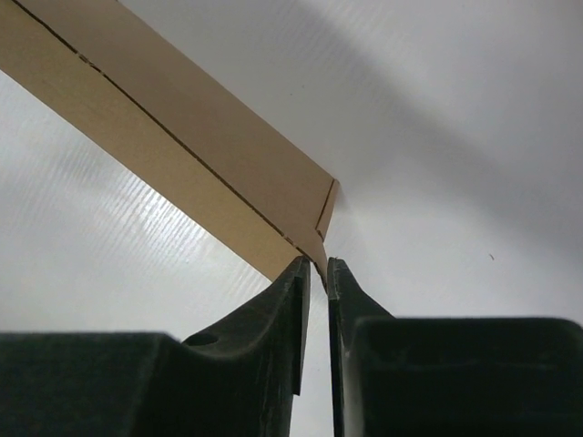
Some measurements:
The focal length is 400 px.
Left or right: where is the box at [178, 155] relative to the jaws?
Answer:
Going by the photo, left.
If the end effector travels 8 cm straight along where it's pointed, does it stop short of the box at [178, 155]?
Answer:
No
